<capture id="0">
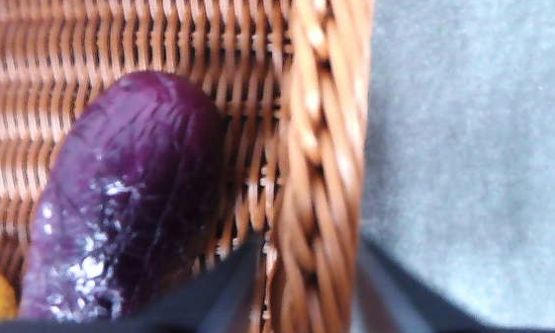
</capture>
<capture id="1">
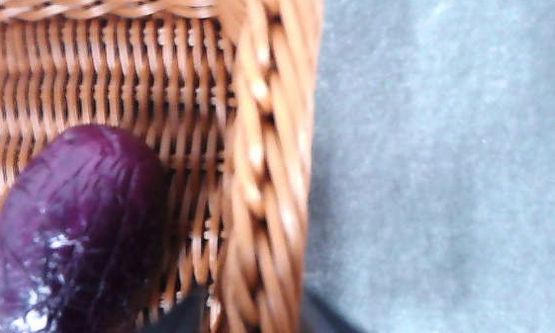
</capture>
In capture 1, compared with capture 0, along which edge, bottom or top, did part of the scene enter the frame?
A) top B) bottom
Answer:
A) top
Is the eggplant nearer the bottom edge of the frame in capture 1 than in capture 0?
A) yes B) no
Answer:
A) yes
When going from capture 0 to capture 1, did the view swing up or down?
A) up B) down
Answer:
A) up
